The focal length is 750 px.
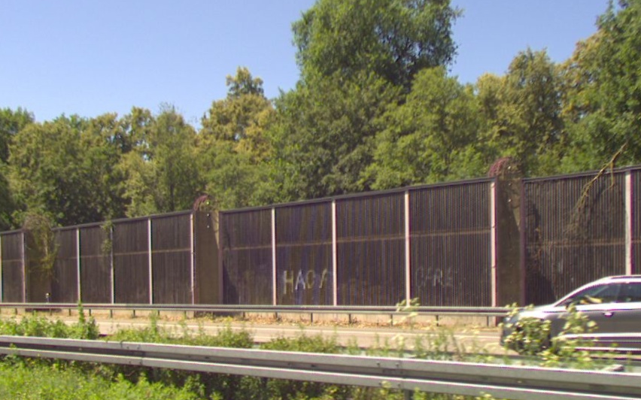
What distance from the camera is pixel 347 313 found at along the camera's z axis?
97.4 ft

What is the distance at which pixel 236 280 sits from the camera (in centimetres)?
3738

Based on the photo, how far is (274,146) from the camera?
5211 centimetres

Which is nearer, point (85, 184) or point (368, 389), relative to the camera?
point (368, 389)

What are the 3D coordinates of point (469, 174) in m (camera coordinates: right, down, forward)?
(6.29, -1.02, 32.49)

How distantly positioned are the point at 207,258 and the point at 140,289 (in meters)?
4.96

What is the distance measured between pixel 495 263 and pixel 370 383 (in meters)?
21.0

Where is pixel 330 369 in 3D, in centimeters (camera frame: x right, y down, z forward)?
(10, 172, 774)

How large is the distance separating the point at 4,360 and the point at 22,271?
3776 centimetres

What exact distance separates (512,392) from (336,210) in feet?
87.3

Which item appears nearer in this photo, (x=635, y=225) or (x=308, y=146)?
(x=635, y=225)

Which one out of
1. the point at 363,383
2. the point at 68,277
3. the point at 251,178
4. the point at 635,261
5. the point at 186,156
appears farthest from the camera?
the point at 186,156

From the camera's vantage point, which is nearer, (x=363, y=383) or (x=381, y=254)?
(x=363, y=383)

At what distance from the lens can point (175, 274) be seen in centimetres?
3830

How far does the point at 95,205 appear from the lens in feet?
227

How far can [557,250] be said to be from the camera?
27.7m

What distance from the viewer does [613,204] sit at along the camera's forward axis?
26314 millimetres

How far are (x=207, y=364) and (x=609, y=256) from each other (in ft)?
68.3

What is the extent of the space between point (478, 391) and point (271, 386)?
9.16 feet

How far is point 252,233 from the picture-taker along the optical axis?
36844mm

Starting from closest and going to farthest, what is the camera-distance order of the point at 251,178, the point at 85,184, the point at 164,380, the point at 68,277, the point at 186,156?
the point at 164,380
the point at 251,178
the point at 68,277
the point at 186,156
the point at 85,184

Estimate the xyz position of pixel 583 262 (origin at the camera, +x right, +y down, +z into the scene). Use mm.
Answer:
(9267, 2182, 26971)

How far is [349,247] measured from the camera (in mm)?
32435
